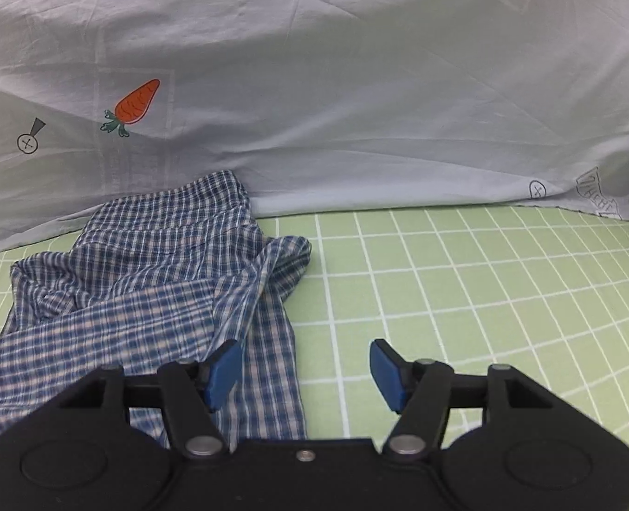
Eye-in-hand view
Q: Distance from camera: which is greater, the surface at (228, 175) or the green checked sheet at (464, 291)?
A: I'd go with the surface at (228, 175).
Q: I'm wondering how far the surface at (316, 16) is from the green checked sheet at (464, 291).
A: Straight line: 262 millimetres.
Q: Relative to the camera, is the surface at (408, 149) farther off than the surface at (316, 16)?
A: yes
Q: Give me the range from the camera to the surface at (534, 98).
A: Close to 293 millimetres.
